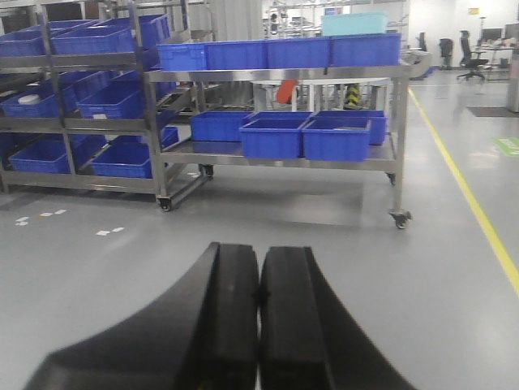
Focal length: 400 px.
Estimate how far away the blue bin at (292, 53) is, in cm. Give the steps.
Actual size ~ 31.3 cm
Edges: (268, 54), (329, 52)
Size in the image = sqrt((329 - 268)**2 + (54 - 52)**2) = 61 px
Distance = focal length * actual size / size in the image = 400 * 31.3 / 61 = 205.2 cm
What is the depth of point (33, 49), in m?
2.458
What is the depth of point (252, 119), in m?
2.493
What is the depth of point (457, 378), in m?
1.232
